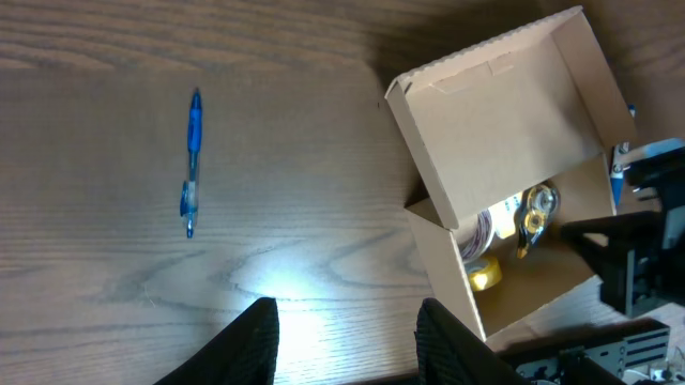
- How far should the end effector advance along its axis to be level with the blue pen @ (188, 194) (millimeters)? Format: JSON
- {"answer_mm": 239}
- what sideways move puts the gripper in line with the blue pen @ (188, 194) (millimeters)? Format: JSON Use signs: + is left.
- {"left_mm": 155}
